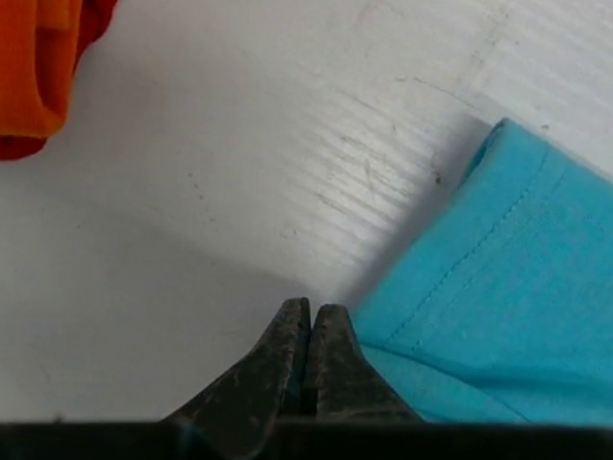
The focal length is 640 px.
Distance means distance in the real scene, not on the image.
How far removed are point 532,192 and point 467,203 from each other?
0.017m

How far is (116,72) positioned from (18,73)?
4.8cm

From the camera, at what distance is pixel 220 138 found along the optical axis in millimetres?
158

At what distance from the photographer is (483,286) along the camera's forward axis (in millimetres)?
159

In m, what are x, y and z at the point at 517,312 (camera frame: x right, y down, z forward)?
(0.054, 0.021, 0.160)

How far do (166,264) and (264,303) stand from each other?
2.6cm

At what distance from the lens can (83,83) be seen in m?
0.155

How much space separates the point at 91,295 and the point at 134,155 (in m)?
0.036

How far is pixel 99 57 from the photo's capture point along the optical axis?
0.507ft

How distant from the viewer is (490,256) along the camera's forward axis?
0.159 m

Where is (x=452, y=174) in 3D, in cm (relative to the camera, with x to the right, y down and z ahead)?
(3.8, -1.4, 16.2)

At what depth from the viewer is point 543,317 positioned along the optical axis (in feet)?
0.527

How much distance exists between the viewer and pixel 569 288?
0.160 meters

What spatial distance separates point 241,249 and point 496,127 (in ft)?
0.234

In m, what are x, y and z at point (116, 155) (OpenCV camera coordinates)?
(-0.046, -0.018, 0.157)

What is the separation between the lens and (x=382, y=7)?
0.517 ft

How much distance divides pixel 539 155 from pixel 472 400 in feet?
0.211

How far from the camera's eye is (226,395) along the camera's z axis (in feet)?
0.298
